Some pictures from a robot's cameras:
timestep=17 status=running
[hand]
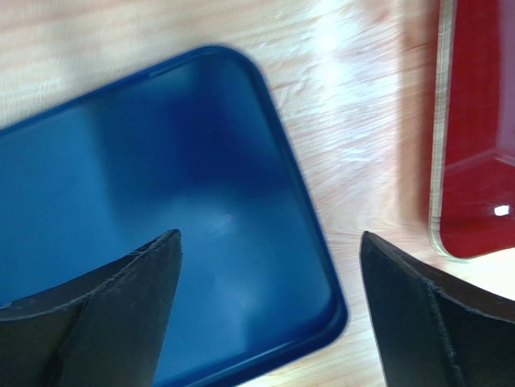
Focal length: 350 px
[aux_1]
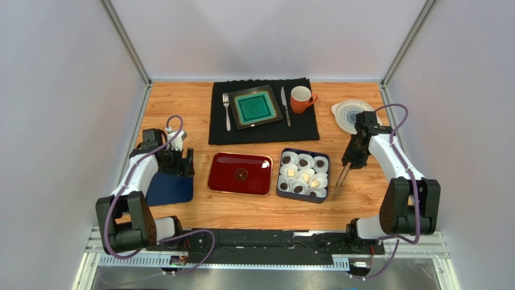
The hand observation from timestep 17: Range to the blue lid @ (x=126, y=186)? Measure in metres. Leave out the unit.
0.174
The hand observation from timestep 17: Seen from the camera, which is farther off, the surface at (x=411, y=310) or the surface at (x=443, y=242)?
surface at (x=443, y=242)
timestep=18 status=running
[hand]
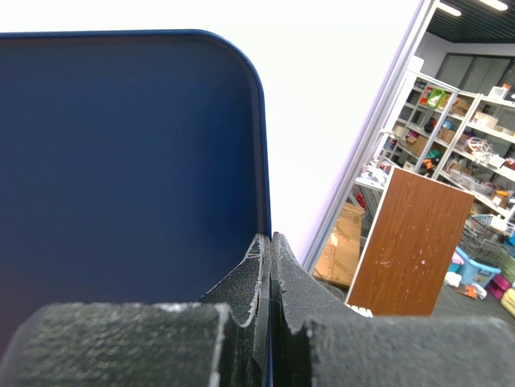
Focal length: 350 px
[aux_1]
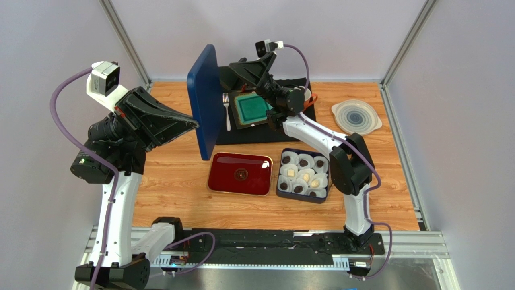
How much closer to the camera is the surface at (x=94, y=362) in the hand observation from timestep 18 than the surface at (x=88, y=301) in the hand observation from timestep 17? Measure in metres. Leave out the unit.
0.046
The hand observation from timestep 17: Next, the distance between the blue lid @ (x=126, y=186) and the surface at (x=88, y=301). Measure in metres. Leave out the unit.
0.105
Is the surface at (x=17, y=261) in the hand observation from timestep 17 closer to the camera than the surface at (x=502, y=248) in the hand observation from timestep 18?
yes
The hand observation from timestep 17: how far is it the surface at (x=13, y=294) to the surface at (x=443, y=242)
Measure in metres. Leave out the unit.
0.243
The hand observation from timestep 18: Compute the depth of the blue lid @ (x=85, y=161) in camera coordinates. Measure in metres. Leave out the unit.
0.162
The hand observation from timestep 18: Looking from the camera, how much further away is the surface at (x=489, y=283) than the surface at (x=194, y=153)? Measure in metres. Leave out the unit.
3.958
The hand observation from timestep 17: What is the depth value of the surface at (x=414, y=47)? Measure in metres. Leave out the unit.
0.168
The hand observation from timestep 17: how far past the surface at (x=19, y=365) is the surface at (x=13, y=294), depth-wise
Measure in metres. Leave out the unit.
0.129
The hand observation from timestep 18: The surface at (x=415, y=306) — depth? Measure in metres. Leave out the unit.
2.774
